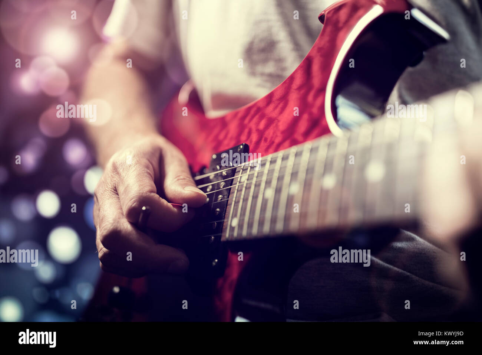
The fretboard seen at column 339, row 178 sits 29.0 cm from the camera.
